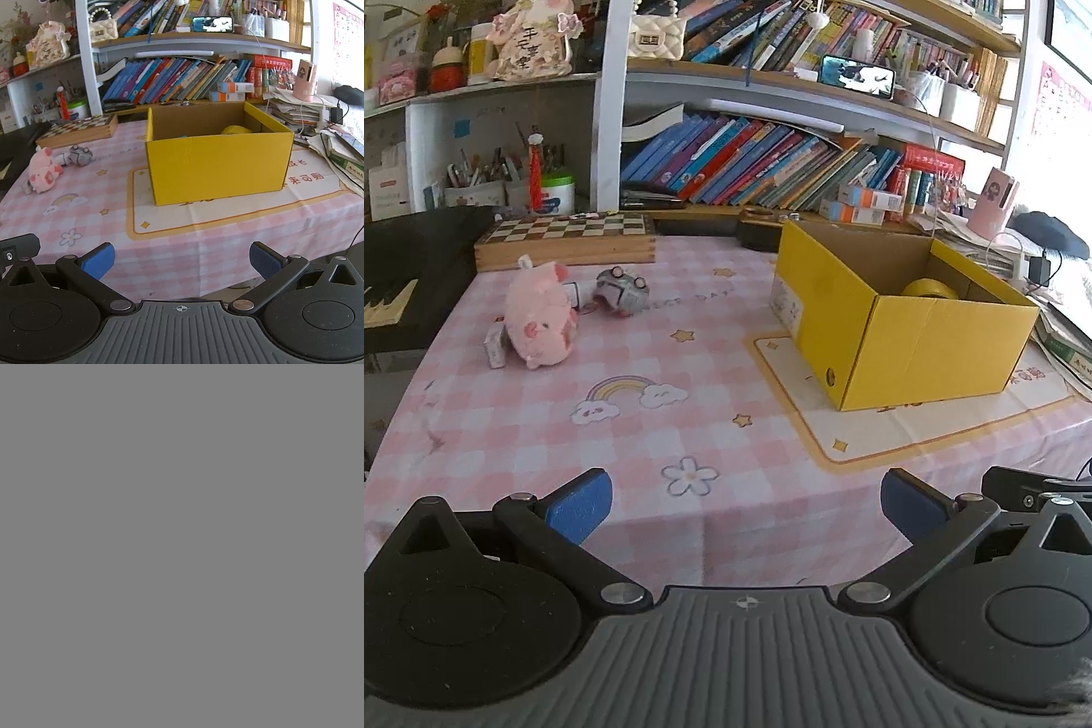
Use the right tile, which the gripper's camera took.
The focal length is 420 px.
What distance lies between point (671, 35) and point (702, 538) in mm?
741

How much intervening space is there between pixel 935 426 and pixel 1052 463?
242 millimetres

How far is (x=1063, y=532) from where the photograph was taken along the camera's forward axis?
0.07 meters

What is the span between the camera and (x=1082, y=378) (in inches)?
18.60

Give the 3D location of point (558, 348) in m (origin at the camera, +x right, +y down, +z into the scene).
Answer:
(-0.156, -0.015, 0.362)

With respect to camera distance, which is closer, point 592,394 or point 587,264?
point 592,394

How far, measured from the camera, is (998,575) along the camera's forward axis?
55 millimetres

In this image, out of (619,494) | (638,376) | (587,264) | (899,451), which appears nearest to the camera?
(619,494)

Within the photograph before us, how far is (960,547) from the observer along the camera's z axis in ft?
0.22

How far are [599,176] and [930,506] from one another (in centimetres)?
71.9

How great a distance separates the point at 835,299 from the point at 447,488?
35.7 centimetres

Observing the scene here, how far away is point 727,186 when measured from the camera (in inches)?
31.54

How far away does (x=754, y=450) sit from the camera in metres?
0.32

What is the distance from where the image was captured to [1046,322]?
540 millimetres

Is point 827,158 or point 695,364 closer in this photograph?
point 695,364

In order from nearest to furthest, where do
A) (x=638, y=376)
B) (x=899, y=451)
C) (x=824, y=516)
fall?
(x=824, y=516) → (x=899, y=451) → (x=638, y=376)

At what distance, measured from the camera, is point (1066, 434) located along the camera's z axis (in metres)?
0.39

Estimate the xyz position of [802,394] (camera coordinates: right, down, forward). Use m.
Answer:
(0.068, 0.028, 0.386)

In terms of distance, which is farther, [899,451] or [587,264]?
[587,264]

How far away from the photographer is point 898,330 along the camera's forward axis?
326 mm

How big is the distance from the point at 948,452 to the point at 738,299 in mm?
324

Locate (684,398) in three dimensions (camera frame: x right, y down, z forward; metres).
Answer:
(-0.037, 0.029, 0.364)

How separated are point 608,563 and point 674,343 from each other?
0.24 metres
